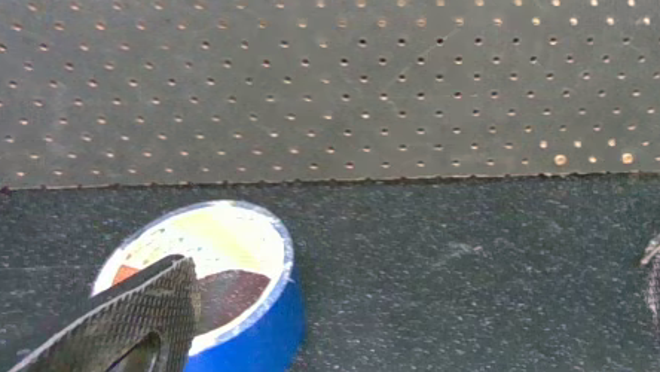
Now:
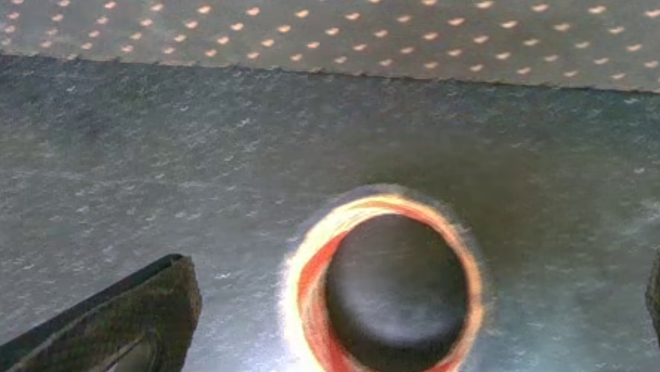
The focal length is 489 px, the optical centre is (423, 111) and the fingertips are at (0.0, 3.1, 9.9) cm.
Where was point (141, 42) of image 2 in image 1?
[38, 162]
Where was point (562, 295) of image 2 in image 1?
[379, 315]
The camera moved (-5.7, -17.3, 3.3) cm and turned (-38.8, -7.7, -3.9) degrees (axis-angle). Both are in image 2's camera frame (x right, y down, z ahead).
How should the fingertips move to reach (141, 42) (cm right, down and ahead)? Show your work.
Same point in image 1: (38, 162)
Lens distortion: small
Without the rotation = (38, 162) rotated by (38.8, 7.7, 3.9) degrees = (84, -221)
Parallax in y = -221 - 42 = -263 px
Pixels from centre = -221 - 111 = -332 px
Depth = (focal length · move down - pixels from centre · move ahead) / parallax = (489 · (-17.3) - (-332) · 3.3) / (-263) = (-8459.7 - (-1095.6)) / (-263) = -7364.1 / (-263) = 28.0 cm
Right of the camera ≈ -16.3 cm
Down from the camera ≈ -4.0 cm
From the fingertips = (right, down, depth) - fingertips = (-16.3, -4.0, 28.0) - (0.0, 3.1, 9.9) = (-16.3, -7.1, 18.1) cm
Would closing now pinch that exact spot? no
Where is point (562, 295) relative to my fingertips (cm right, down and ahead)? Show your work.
Same point in image 1: (379, 315)
Lens distortion: small
Without the rotation = (379, 315) rotated by (38.8, 7.7, 3.9) degrees = (446, -32)
Parallax in y = -32 - 295 = -327 px
Pixels from centre = -32 - 111 = -143 px
Depth = (focal length · move down - pixels from centre · move ahead) / parallax = (489 · (-17.3) - (-143) · 3.3) / (-327) = (-8459.7 - (-471.9)) / (-327) = -7987.8 / (-327) = 24.4 cm
Right of the camera = (x - centre x) · depth / focal length = (562 - 423) · 24.4 / 489 = 6.9 cm
Down from the camera = (y - centre y) · depth / focal length = (295 - 111) · 24.4 / 489 = 9.2 cm
From the fingertips = (right, down, depth) - fingertips = (6.9, 9.2, 24.4) - (0.0, 3.1, 9.9) = (6.9, 6.1, 14.5) cm
Would closing now pinch that exact spot? no
